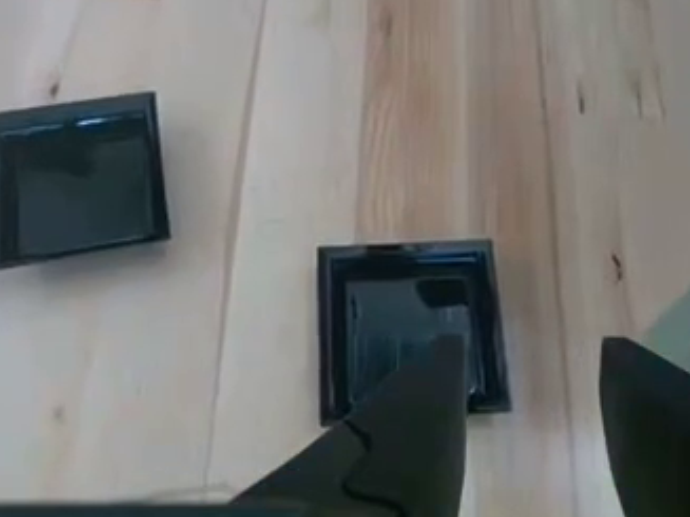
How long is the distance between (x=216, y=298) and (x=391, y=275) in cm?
6.3

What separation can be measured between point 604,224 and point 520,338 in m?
0.06

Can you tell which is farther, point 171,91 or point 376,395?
point 171,91

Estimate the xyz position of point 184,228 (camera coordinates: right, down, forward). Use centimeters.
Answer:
(-5.8, -1.1, 26.8)

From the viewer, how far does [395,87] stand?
289 mm

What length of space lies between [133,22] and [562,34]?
18.5 centimetres

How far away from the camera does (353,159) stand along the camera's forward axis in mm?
276

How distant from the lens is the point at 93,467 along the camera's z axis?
0.777 feet

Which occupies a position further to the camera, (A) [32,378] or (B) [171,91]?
(B) [171,91]

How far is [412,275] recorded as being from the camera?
9.73 inches

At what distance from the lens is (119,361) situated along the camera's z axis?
0.819 ft

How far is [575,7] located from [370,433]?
0.29m

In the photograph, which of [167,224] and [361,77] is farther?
[361,77]

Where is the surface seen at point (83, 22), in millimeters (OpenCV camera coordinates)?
(-107, -98, 306)

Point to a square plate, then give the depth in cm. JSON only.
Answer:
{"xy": [412, 319], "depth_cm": 24.2}

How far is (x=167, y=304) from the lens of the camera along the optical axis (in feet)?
0.84

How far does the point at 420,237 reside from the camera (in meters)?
0.26

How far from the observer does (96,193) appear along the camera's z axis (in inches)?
10.48
